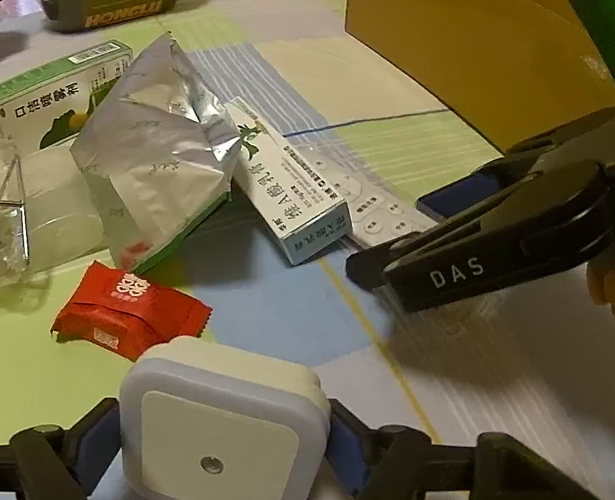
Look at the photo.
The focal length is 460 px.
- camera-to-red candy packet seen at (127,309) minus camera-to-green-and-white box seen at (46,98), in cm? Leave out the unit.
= -8.3
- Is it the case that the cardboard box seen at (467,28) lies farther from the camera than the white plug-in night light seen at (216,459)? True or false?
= true
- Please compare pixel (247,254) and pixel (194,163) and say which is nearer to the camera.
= pixel (194,163)
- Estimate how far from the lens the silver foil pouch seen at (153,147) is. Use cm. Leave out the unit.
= 21.1
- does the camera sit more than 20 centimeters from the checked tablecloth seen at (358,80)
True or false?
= true
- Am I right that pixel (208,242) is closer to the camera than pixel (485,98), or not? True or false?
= true
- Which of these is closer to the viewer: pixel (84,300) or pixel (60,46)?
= pixel (84,300)
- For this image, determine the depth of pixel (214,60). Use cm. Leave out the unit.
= 41.6
